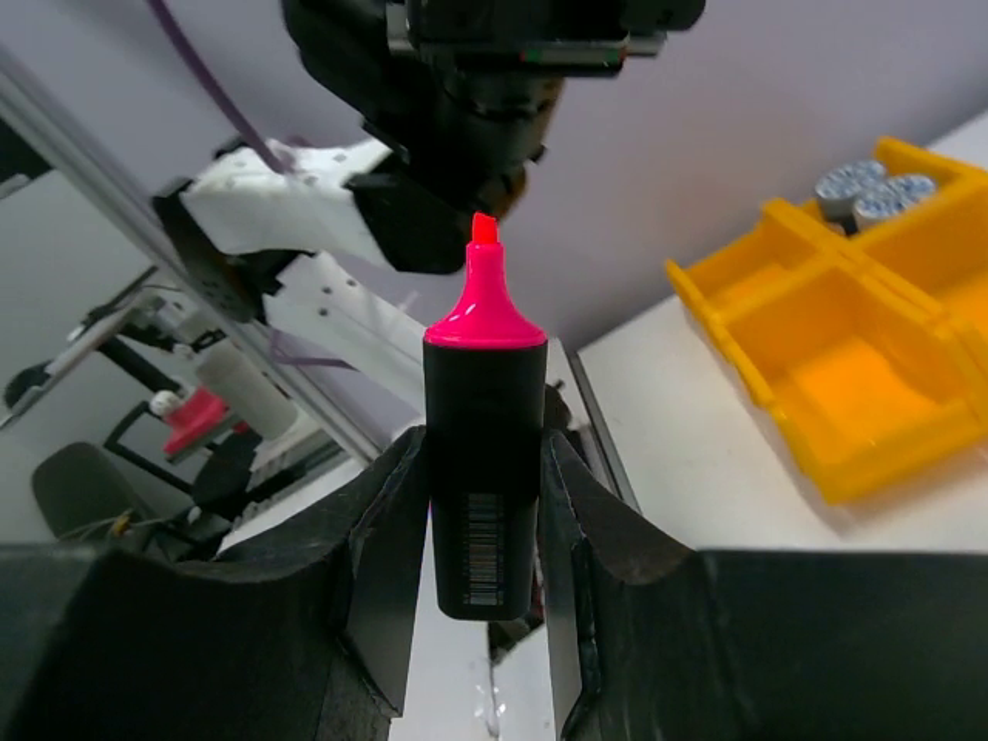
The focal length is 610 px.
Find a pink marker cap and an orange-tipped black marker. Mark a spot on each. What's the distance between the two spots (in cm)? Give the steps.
Pink marker cap: at (485, 320), depth ≈ 13.2 cm
Orange-tipped black marker: at (485, 351), depth ≈ 13.0 cm
Difference in the image plane ≈ 0.7 cm
Depth difference = 13.2 - 13.0 = 0.2 cm
Distance = sqrt(difference in the image plane^2 + depth difference^2) = sqrt(0.7^2 + 0.2^2) = 0.7 cm
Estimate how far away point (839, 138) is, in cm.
70.2
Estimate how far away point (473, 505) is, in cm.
11.0
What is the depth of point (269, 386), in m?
1.08
